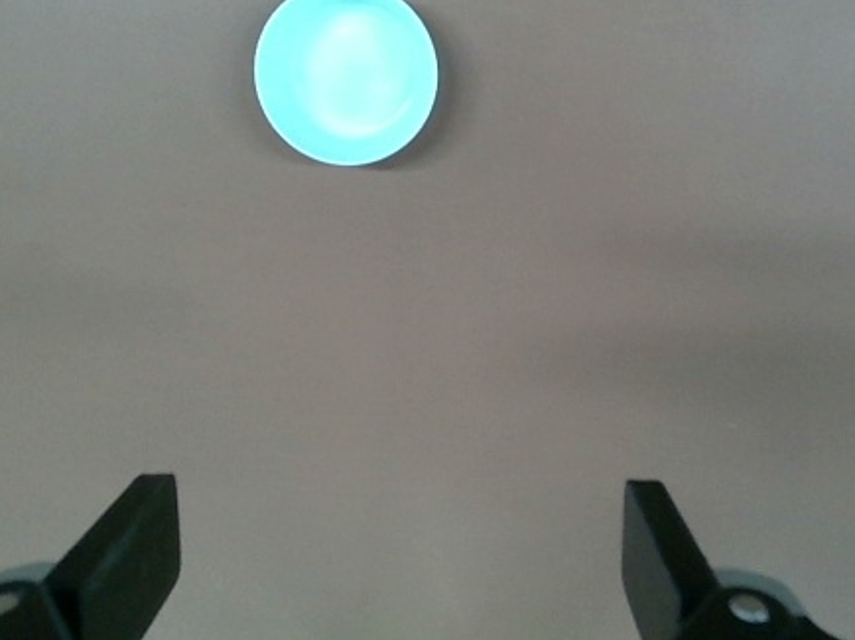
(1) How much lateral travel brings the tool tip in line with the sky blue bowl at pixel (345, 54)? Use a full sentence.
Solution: Centering the tool tip on the sky blue bowl at pixel (345, 54) calls for a sideways translation of 0.064 m left.
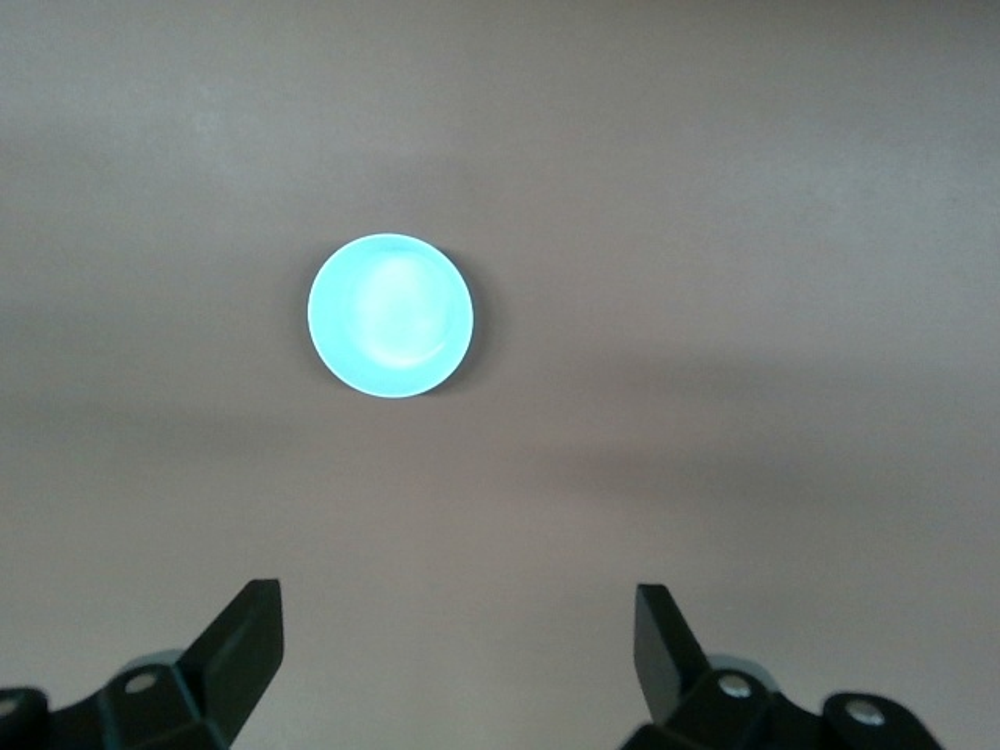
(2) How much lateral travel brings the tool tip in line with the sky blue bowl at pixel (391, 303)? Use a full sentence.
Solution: Centering the tool tip on the sky blue bowl at pixel (391, 303) calls for a sideways translation of 0.075 m left.
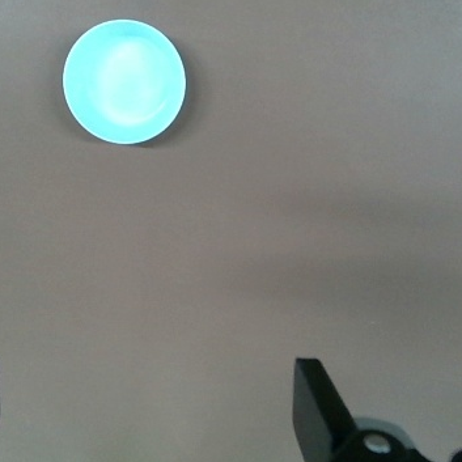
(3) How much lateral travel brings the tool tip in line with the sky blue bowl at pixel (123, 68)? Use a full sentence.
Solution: Centering the tool tip on the sky blue bowl at pixel (123, 68) calls for a sideways translation of 0.049 m left.
